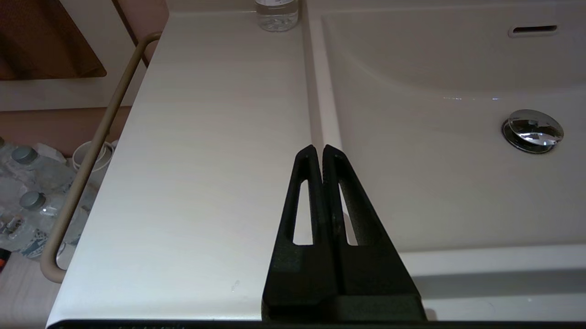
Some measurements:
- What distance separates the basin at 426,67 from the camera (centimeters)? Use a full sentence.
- The basin at 426,67 sits 44.5 cm from the camera.
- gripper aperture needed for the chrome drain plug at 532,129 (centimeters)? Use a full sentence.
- To fit around the chrome drain plug at 532,129, the fingers should spread 6.9 cm.
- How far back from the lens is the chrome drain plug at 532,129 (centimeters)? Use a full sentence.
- The chrome drain plug at 532,129 has a depth from the camera of 40.8 cm.
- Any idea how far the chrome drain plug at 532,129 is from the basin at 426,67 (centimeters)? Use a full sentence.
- A straight line from the chrome drain plug at 532,129 to the basin at 426,67 would be 16.7 cm long.
